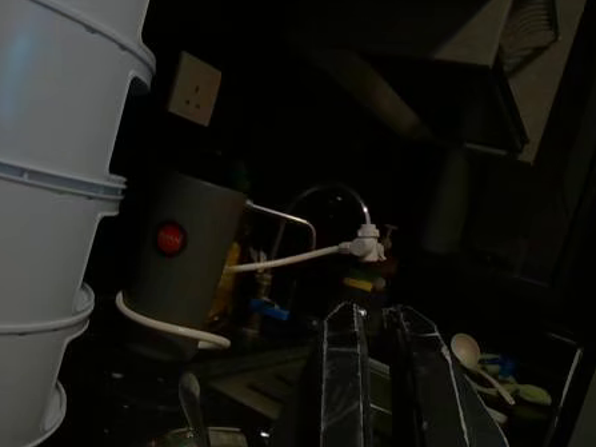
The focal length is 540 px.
the grey cylinder at (190, 235) maximum length: 0.18 m.
width (the grey cylinder at (190, 235)): 0.11 m.
the wall socket vs the grey cylinder at (190, 235) nearer: The grey cylinder.
